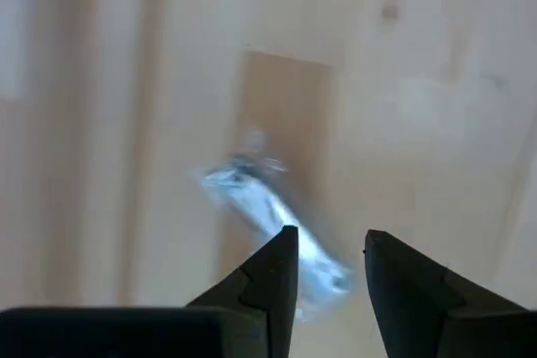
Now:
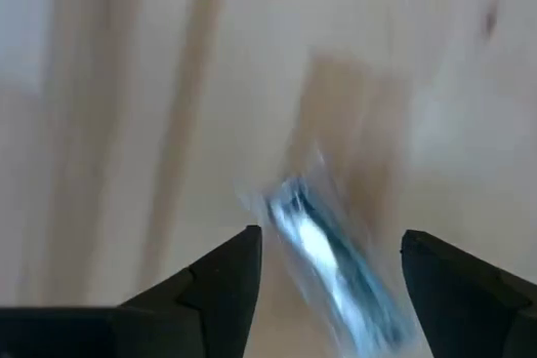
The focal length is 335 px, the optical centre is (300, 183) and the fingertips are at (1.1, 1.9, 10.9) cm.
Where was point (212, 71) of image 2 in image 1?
[163, 70]
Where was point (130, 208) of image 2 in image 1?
[106, 198]
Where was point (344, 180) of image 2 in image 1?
[282, 156]
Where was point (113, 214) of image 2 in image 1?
[93, 204]
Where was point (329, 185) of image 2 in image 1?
[270, 161]
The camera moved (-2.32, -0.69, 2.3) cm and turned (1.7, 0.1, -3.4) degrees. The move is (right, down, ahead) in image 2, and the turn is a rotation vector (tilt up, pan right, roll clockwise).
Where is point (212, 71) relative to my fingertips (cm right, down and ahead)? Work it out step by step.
Same point in image 1: (163, 70)
Lens distortion: small
Without the rotation = (163, 70) rotated by (-1.7, -0.1, 3.4) degrees = (170, 73)
Parallax in x = 170 − 212 = -42 px
Pixels from centre = 170 − 300 = -130 px
Depth = (focal length × move right − pixels from centre × move ahead) / parallax = (335 × (-2.32) − (-130) × 2.3) / (-42) = (-777.2 − (-299)) / (-42) = -478.2 / (-42) = 11.4 cm
Right of the camera = (x − centre x) × depth / focal length = (212 − 300) × 11.4 / 335 = -3.0 cm
Down from the camera = (y − centre y) × depth / focal length = (71 − 183) × 11.4 / 335 = -3.8 cm
Offset = (right, down, depth) − fingertips = (-3.0, -3.8, 11.4) − (1.1, 1.9, 10.9) = (-4.1, -5.7, 0.5) cm
Between the fingers? no
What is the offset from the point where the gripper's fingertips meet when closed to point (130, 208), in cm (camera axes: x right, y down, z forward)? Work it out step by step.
Same point in image 1: (106, 198)
Lens distortion: small
Without the rotation = (106, 198) rotated by (-1.7, -0.1, 3.4) degrees = (104, 196)
Parallax in x = 104 − 130 = -26 px
Pixels from centre = 104 − 300 = -196 px
Depth = (focal length × move right − pixels from centre × move ahead) / parallax = (335 × (-2.32) − (-196) × 2.3) / (-26) = (-777.2 − (-450.8)) / (-26) = -326.4 / (-26) = 12.6 cm
Right of the camera = (x − centre x) × depth / focal length = (130 − 300) × 12.6 / 335 = -6.4 cm
Down from the camera = (y − centre y) × depth / focal length = (208 − 183) × 12.6 / 335 = 0.9 cm
Offset = (right, down, depth) − fingertips = (-6.4, 0.9, 12.6) − (1.1, 1.9, 10.9) = (-7.5, -1.0, 1.7) cm
Between the fingers? no
